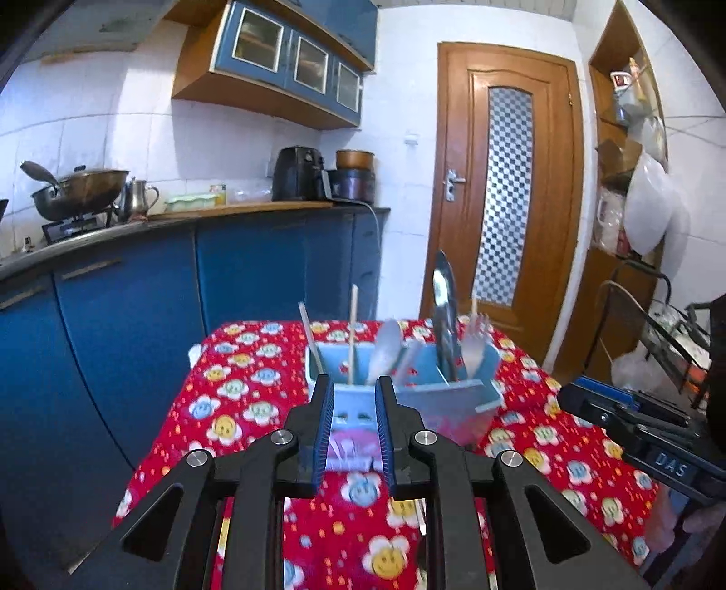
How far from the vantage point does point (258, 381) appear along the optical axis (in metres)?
0.36

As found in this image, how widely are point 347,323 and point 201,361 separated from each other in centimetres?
28.1

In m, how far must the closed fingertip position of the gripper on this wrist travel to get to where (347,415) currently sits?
0.09

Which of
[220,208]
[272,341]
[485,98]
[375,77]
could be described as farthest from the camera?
[375,77]

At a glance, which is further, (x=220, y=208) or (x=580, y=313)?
(x=580, y=313)

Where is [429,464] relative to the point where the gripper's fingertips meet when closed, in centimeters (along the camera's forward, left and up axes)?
(-6.3, -2.0, -0.8)

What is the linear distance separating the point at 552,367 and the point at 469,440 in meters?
1.52

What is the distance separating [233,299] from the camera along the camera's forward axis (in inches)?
30.55

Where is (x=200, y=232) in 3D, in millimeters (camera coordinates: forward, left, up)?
(614, 397, 201)

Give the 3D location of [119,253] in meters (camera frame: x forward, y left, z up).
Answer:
(0.425, 0.502, 0.122)

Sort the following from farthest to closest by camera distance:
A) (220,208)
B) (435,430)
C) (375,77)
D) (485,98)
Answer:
(375,77)
(485,98)
(220,208)
(435,430)

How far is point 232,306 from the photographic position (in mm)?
778

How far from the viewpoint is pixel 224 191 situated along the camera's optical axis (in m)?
1.08

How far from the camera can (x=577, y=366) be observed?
109.6 cm

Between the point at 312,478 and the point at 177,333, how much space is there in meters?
0.71

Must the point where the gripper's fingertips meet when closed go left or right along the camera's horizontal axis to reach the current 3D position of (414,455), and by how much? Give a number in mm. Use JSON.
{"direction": "right", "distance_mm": 17}

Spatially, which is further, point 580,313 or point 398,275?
point 398,275

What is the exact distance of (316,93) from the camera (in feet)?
3.46

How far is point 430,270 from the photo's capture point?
1.61 m

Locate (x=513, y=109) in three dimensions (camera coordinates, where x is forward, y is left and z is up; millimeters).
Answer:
(1065, -866, 1116)

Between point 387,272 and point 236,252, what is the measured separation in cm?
114.9

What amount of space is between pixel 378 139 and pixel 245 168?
822 millimetres

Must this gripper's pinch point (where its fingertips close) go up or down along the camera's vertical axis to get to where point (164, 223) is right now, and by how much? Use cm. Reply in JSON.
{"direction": "up", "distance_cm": 23.0}

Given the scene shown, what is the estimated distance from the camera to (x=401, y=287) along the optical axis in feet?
5.73

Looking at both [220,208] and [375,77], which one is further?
[375,77]

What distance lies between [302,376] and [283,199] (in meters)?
1.08

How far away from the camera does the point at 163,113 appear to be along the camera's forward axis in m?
0.71
